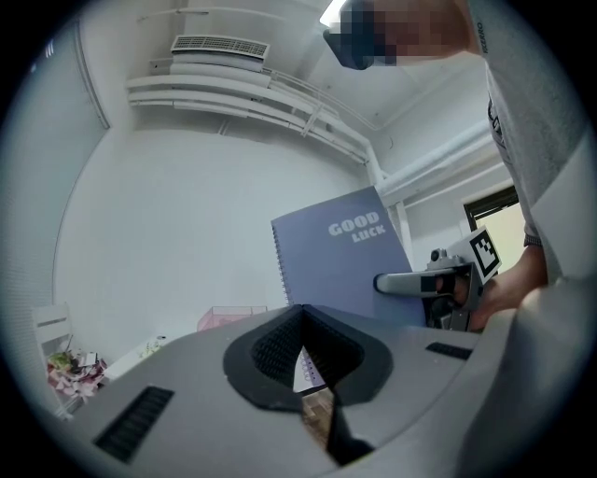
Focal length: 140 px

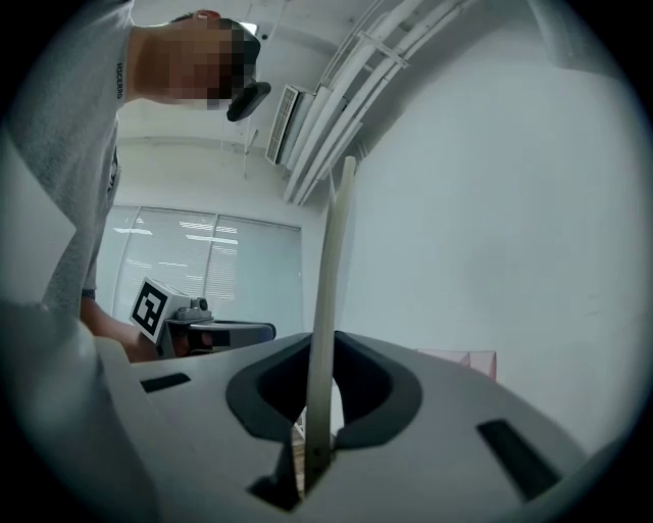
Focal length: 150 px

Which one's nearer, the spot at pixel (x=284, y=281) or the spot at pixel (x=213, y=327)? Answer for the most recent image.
the spot at pixel (x=213, y=327)

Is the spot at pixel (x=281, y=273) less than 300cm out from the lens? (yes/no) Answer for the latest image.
yes

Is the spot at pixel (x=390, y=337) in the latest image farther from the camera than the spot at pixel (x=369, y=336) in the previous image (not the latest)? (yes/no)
yes

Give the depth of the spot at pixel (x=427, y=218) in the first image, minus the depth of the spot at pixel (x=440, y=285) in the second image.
52.4cm

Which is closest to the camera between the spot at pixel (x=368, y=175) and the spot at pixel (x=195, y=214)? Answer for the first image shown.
the spot at pixel (x=195, y=214)

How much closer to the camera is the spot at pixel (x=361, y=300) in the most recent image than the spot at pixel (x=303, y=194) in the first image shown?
22.6cm

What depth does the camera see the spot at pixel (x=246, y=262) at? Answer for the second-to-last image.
101.4cm

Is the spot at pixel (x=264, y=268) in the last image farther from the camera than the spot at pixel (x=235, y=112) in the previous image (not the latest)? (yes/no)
yes

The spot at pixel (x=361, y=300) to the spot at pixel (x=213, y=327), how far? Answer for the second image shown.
117.9cm

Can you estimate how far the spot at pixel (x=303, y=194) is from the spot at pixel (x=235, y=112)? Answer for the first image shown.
105.4cm

